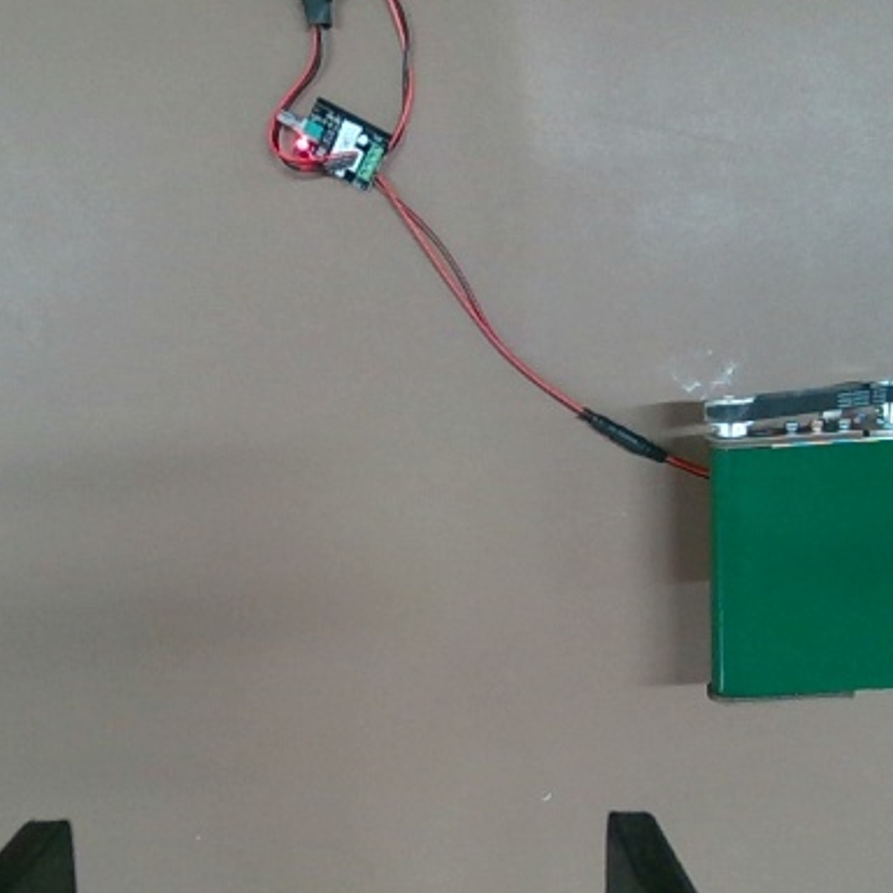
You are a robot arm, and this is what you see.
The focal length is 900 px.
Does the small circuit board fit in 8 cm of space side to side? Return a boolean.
true
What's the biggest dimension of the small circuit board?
5.1 cm
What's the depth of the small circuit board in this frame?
52.3 cm
